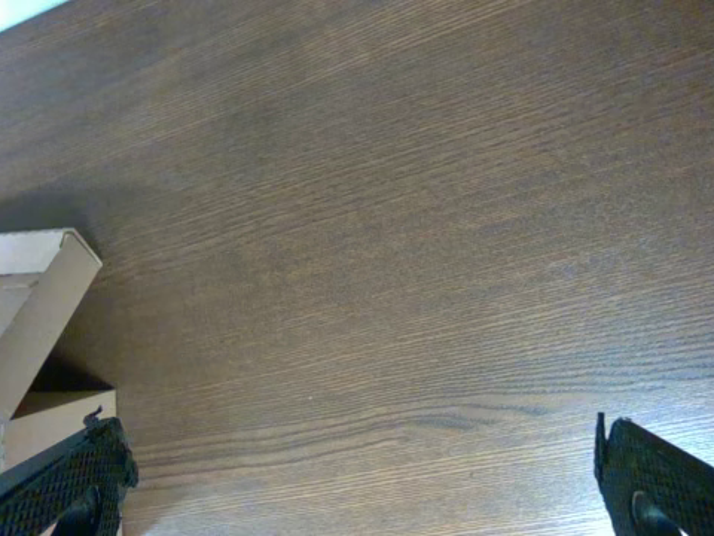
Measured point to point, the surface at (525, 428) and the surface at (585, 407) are 42 mm apart.
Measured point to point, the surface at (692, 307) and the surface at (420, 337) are 178 mm apart.
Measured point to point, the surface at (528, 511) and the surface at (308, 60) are 363 mm apart.
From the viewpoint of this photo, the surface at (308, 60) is 369 mm away.
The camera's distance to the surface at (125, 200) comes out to 405 mm.
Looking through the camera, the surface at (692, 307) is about 305 mm away.
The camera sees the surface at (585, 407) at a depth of 319 mm.
